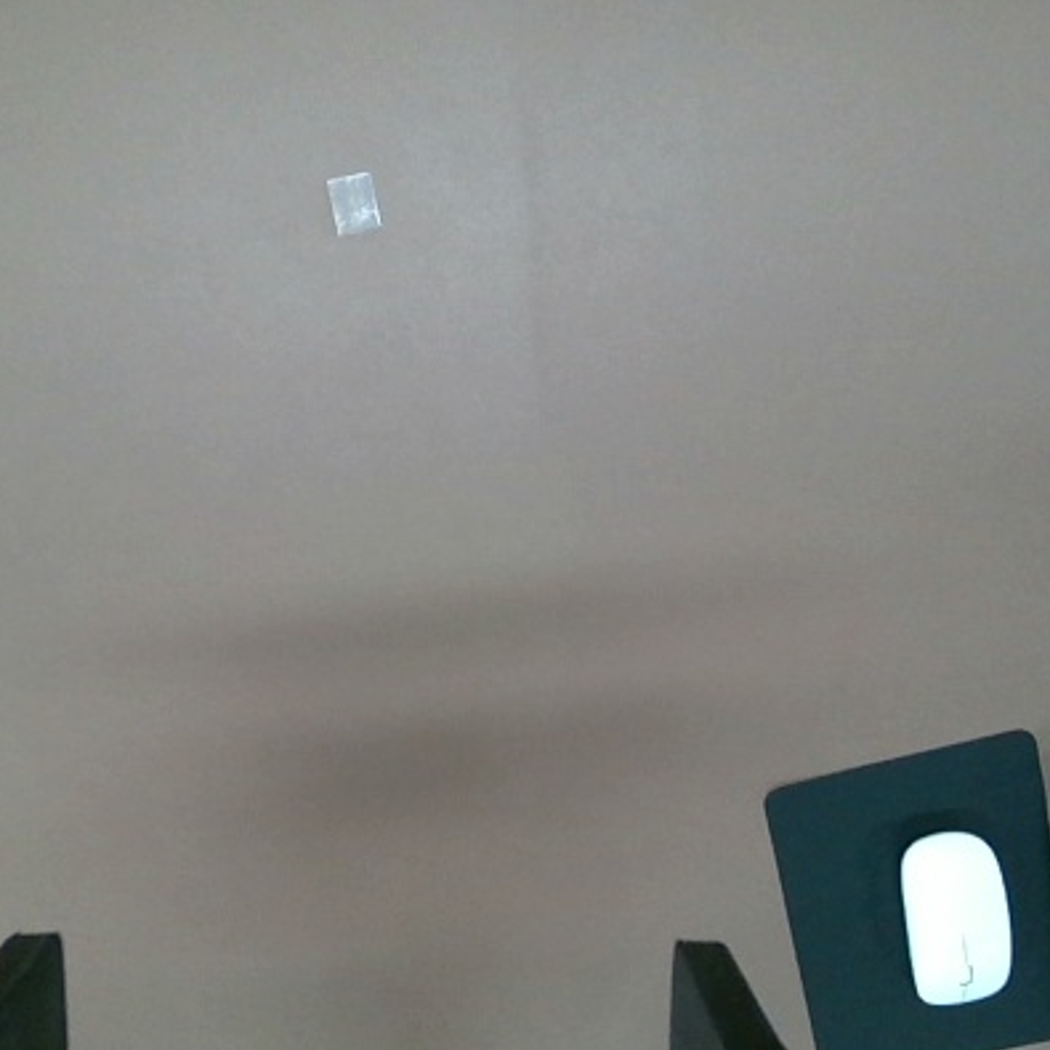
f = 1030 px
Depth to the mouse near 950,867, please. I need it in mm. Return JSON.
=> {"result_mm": 602}
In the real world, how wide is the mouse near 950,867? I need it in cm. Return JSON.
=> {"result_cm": 6.0}
